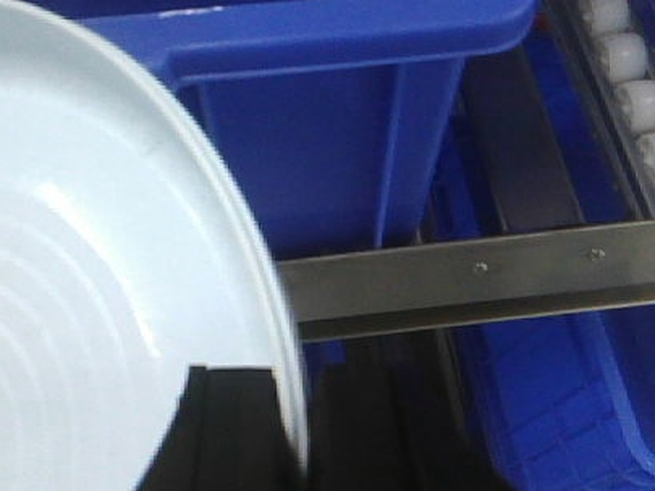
So how far is the surface at <130, 312> from the surface at <42, 193>? Roughly is fine.
Approximately 30 millimeters
Tell me how far into the scene the surface at <88, 68> sits, measured from the camera. Roughly is fine.
Approximately 137 millimeters
Along the viewing direction, how far away is the surface at <154, 470>? Roughly is fine.
Approximately 91 millimeters
Between the surface at <42, 193> and the surface at <274, 407>, which is nearer the lens?
The surface at <274, 407>
So how far away from us is the surface at <445, 115> in this picture? Roughly is fine.
Approximately 305 millimeters
Looking at this photo, what's the depth of the surface at <130, 312>? Roughly is fine.
Approximately 145 millimeters
Let me check the distance from the surface at <445, 115> to the surface at <88, 68>. Roughly is fine.
Approximately 190 millimeters
